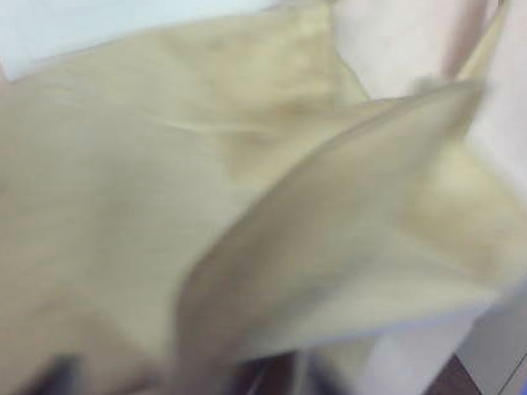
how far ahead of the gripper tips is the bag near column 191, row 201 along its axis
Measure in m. Around 0.188 meters to go.
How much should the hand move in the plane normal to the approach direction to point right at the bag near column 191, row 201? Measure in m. It's 0.022 meters left and 0.101 meters down.
